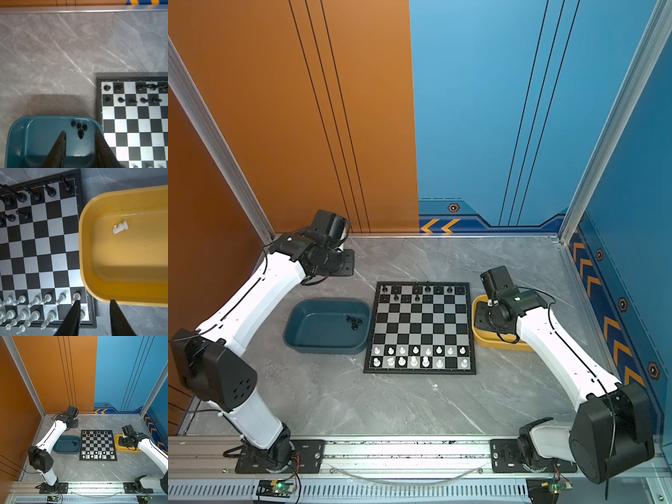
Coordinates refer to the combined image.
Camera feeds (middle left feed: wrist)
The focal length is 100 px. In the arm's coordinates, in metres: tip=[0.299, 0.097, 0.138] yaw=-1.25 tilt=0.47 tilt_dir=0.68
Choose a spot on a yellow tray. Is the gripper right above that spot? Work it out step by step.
Yellow tray: at (153, 259)
Where the gripper would land: (103, 272)
Gap right in the image ≈ 0.103 m
Gap up in the image ≈ 0.029 m
Image right, in the arm's axes = (cos(yaw), sin(yaw)) = (cos(-1.25), sin(-1.25)) = (0.315, -0.949)
Image up, in the arm's axes = (-sin(yaw), cos(yaw)) = (0.949, 0.315)
Move = gap right * image right + gap up * image up = 0.103 * (0.315, -0.949) + 0.029 * (0.949, 0.315) = (0.060, -0.089) m
Target = tip + move = (0.299, 0.097) + (0.060, -0.089) = (0.359, 0.008) m
Distance to move = sqrt(0.060^2 + (-0.089)^2) = 0.107 m
Lined up (within 0.02 m)? 0.107 >= 0.02, so no
